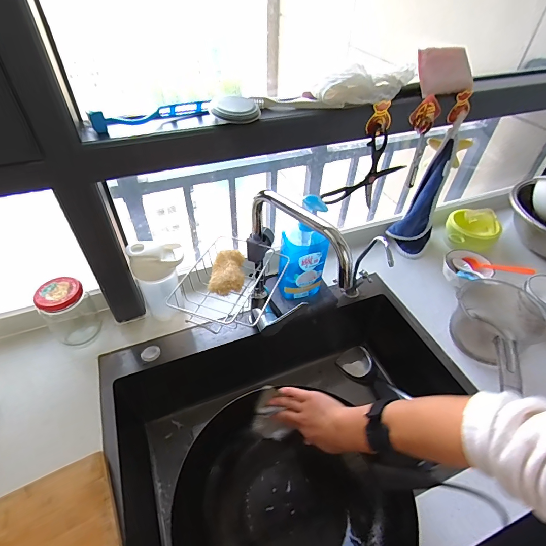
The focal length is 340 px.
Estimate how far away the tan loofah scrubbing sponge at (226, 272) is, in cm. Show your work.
Edges: (226, 250), (226, 295)
Physical span across the line of sight ≈ 7.6 cm
Span in pixels = 295 - 250 = 45 px
Depth = focal length · physical span / span in pixels = 340 · 7.6 / 45 = 57.4 cm
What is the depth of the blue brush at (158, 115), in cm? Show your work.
Edges: (90, 123), (208, 112)
Physical span across the line of sight ≈ 18.8 cm
Span in pixels = √((208 - 90)² + (123 - 112)²) = 119 px
Depth = focal length · physical span / span in pixels = 340 · 18.8 / 119 = 53.7 cm
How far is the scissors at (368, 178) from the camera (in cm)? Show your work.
Edges: (387, 134), (325, 204)
Physical span across the line of sight ≈ 20.0 cm
Span in pixels = √((387 - 325)² + (204 - 134)²) = 94 px
Depth = focal length · physical span / span in pixels = 340 · 20.0 / 94 = 72.3 cm
